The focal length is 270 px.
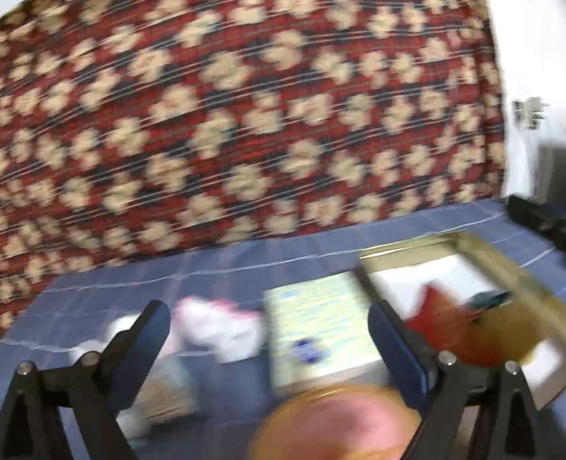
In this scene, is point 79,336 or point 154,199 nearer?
point 79,336

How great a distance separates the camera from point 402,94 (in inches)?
18.47

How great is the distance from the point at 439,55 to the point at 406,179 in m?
0.323

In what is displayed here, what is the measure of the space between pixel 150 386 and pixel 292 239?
386 mm

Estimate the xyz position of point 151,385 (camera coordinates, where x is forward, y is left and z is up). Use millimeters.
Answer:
(179, 113, -137)

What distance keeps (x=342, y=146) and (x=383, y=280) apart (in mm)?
277

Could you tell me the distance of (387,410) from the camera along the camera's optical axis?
13.4 centimetres

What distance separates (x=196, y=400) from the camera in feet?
0.674

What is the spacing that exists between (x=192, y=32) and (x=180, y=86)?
0.111 m

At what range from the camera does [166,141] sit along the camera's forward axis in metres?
0.407

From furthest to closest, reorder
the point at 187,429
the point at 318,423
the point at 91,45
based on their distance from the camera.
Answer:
the point at 91,45, the point at 187,429, the point at 318,423

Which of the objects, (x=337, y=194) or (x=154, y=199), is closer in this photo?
(x=154, y=199)

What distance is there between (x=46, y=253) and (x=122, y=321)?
1.618ft

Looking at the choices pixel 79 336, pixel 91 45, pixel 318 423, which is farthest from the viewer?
pixel 91 45

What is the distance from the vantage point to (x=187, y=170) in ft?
1.435

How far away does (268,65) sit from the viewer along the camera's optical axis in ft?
1.284

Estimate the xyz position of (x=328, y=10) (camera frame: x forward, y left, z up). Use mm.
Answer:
(360, -93, 409)

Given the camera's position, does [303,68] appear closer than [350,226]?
Yes

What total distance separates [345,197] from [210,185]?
10.77 inches

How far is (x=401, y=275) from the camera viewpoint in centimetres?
34.6

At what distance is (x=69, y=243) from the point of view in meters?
0.455

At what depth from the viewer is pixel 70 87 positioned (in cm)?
32.5

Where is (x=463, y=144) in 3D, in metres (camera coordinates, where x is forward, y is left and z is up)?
(0.528, -0.460, 0.216)
